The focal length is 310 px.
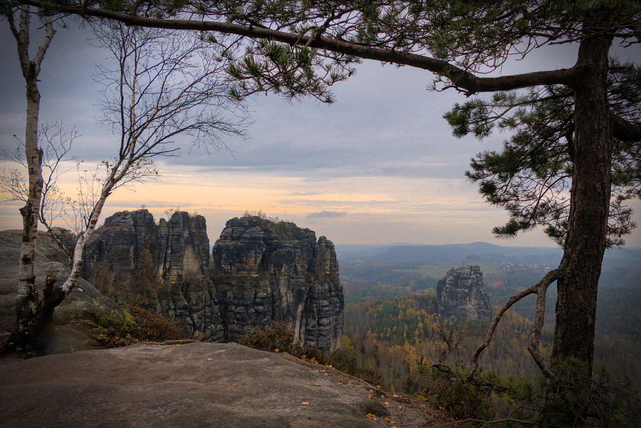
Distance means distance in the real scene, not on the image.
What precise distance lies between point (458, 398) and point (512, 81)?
4.96 meters

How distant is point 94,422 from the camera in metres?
2.89

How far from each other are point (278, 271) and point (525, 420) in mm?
43664

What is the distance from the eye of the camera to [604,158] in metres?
4.12

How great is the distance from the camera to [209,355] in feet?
19.4

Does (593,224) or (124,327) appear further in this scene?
(124,327)

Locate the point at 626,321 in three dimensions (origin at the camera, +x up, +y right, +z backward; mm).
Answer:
(-1572, 4455, -4445)

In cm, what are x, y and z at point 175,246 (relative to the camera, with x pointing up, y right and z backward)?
(-409, -1851, -3894)

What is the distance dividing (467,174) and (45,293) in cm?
895

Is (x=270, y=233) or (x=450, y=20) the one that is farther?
(x=270, y=233)

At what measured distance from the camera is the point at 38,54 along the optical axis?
19.9 ft

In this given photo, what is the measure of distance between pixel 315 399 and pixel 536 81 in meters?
5.57

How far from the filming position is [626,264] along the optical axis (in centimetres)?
615

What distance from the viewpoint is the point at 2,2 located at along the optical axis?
561 cm

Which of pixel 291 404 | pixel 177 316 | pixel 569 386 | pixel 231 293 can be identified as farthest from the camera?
pixel 231 293

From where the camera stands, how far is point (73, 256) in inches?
272

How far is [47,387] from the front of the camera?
137 inches

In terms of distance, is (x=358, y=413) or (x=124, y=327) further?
(x=124, y=327)

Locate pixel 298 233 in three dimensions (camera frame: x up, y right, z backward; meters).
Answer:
(-3.44, -3.86, -53.16)

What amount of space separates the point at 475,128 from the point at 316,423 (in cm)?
541

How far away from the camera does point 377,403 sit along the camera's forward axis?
188 inches

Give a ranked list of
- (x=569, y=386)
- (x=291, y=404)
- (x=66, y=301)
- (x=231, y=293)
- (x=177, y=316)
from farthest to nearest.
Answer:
(x=231, y=293)
(x=177, y=316)
(x=66, y=301)
(x=291, y=404)
(x=569, y=386)

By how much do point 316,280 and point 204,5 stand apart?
4864cm
